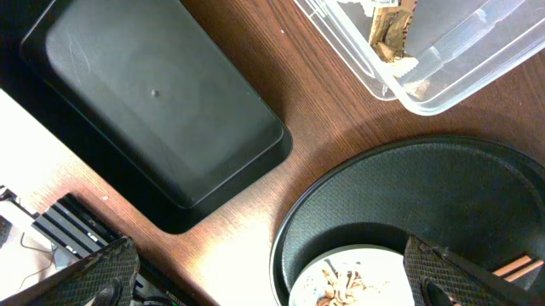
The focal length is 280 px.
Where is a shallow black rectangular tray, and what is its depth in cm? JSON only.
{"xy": [167, 122], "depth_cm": 30.8}
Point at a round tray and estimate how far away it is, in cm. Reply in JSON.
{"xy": [449, 189], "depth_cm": 32.1}
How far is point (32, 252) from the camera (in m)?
0.375
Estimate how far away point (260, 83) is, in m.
0.291
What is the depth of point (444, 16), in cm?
25.6
